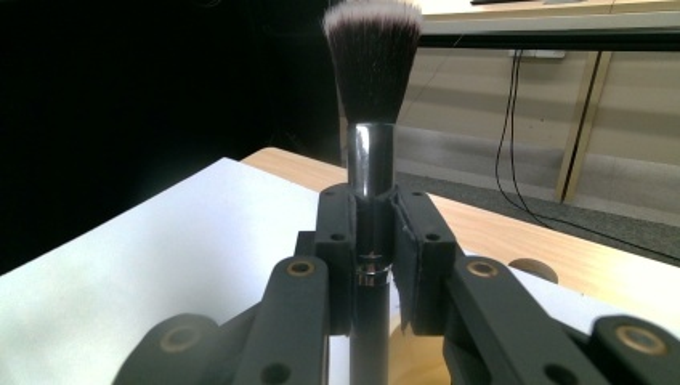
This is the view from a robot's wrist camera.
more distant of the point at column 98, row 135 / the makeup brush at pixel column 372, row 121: point at column 98, row 135
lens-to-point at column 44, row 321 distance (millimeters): 384
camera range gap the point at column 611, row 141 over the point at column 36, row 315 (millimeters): 806
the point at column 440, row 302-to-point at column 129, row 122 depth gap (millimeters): 1127
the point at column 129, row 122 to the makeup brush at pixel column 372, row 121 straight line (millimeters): 1364
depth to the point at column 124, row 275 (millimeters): 429
